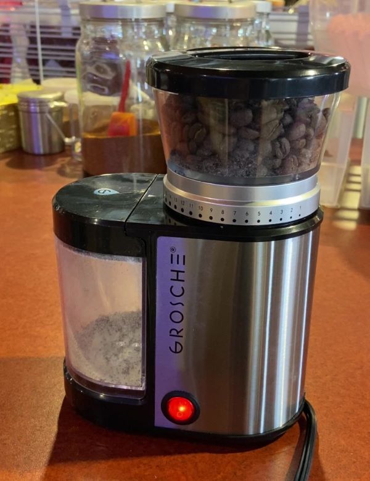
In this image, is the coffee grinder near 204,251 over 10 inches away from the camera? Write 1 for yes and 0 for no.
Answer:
1
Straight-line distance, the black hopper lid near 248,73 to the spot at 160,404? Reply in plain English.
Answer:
The black hopper lid near 248,73 and the spot at 160,404 sit about 8.7 inches from each other.
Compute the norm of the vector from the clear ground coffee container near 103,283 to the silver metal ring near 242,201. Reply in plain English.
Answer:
Going straight from the clear ground coffee container near 103,283 to the silver metal ring near 242,201 covers 4.3 inches.
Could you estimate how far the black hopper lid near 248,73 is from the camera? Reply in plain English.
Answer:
Along the camera's viewing axis, the black hopper lid near 248,73 is 18.8 inches out.
